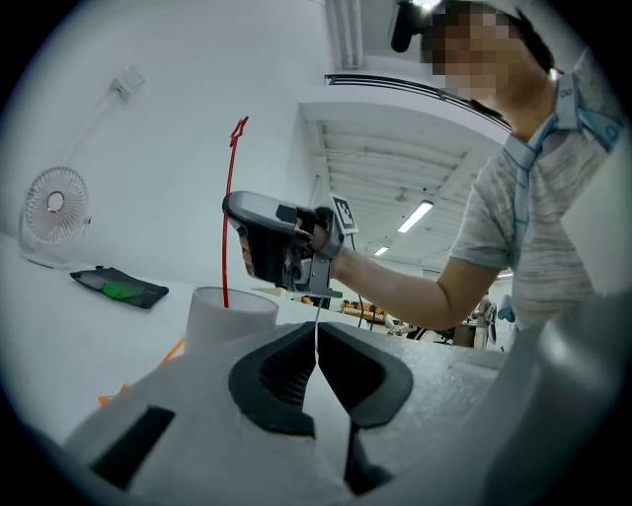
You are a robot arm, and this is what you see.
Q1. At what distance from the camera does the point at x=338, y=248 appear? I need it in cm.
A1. ~18.9 centimetres

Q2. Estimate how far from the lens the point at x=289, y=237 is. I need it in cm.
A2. ~17.8 centimetres

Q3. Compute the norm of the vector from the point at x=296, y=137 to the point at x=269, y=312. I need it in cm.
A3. ~156.3 centimetres

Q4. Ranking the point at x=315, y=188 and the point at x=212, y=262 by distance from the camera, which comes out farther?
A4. the point at x=315, y=188

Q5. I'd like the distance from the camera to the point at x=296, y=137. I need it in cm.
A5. ~119.6 centimetres

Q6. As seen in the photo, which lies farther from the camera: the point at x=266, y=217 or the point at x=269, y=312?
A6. the point at x=266, y=217

